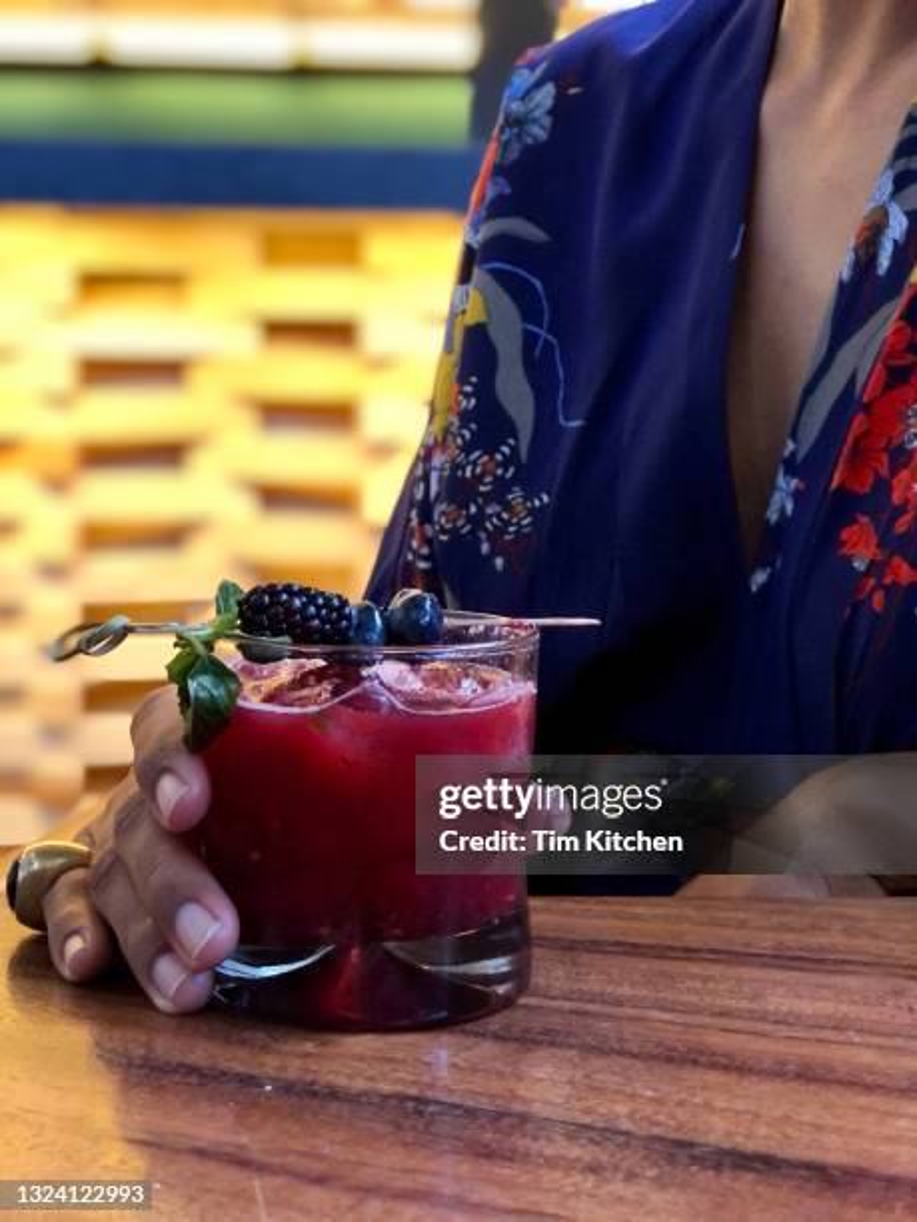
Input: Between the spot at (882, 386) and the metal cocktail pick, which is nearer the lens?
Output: metal cocktail pick
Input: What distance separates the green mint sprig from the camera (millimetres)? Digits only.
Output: 596
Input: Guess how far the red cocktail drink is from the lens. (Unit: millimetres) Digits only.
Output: 597
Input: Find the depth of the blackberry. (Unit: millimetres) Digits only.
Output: 591
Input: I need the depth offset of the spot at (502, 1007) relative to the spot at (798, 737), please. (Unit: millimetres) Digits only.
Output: -252
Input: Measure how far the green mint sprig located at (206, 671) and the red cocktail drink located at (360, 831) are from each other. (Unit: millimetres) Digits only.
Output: 52
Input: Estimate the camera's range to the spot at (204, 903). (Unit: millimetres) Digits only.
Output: 599
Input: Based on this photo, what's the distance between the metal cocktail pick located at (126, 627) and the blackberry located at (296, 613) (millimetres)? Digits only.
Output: 47
